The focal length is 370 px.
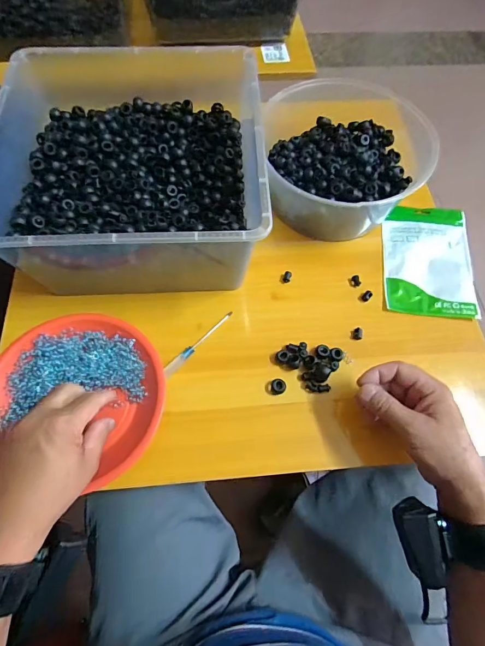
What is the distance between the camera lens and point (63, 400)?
35.3cm

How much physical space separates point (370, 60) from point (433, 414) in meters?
1.625

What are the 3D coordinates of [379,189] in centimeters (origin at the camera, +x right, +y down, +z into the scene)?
(17.6, -17.2, 47.8)

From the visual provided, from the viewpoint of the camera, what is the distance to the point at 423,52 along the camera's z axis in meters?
1.417

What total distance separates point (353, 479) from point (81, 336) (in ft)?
1.386

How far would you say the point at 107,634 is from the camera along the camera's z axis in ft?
1.223

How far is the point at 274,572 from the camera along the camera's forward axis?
1.507 feet

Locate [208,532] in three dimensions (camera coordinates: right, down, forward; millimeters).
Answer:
(-40, 252, 445)

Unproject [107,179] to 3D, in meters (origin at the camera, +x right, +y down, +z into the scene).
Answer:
(-0.172, -0.184, 0.473)

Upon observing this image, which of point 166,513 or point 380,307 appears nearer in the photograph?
point 166,513

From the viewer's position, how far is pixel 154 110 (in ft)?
1.652

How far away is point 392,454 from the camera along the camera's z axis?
40.7cm

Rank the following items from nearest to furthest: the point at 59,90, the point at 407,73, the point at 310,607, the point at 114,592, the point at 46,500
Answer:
the point at 46,500
the point at 114,592
the point at 310,607
the point at 59,90
the point at 407,73

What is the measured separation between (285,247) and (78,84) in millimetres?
347

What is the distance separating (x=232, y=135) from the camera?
509mm

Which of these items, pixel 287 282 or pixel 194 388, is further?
pixel 287 282

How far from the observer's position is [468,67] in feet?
4.645

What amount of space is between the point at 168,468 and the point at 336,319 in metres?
0.269

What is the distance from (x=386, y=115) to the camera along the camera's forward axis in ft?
1.724

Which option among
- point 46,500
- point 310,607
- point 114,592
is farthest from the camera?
point 310,607

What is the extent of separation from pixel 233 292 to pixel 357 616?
0.403m

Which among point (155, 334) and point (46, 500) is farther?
point (155, 334)

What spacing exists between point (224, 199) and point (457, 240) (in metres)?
0.326
